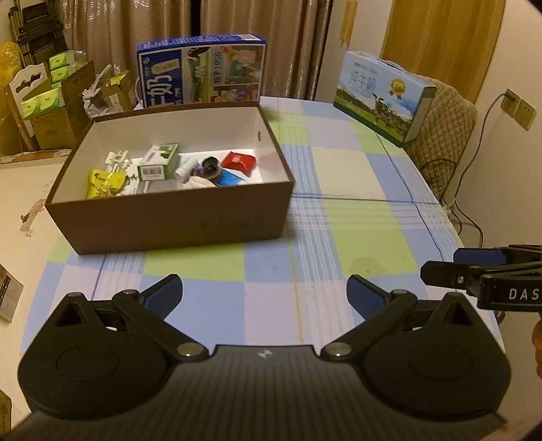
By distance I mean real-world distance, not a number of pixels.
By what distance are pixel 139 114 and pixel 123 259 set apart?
0.900 feet

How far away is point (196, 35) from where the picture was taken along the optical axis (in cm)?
127.0

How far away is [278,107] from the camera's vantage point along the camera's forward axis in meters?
0.716

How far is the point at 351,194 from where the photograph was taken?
483 mm

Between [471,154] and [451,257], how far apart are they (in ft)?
2.368

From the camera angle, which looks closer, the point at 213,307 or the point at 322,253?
the point at 213,307

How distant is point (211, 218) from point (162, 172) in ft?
0.487

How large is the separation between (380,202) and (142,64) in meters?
0.561

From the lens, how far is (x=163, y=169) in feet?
1.304

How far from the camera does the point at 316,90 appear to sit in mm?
1506

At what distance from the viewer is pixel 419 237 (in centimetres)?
42.2

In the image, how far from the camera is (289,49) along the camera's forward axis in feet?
4.313

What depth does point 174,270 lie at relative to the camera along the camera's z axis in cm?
33.6

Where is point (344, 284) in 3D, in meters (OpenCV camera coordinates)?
(0.115, 0.101, 0.347)

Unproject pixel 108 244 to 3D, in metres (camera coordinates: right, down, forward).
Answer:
(-0.232, 0.044, 0.321)

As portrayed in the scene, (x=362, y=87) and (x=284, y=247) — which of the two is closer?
(x=284, y=247)

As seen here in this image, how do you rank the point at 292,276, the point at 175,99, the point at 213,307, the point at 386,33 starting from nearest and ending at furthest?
1. the point at 213,307
2. the point at 292,276
3. the point at 175,99
4. the point at 386,33

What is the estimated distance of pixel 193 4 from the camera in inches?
43.38

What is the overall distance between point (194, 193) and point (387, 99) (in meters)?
0.606

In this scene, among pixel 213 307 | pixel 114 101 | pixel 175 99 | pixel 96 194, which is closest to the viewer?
pixel 213 307

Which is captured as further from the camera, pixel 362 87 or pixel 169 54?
pixel 362 87

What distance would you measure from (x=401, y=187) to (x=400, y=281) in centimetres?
25.7

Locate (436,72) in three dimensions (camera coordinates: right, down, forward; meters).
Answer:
(0.626, -0.519, 0.652)
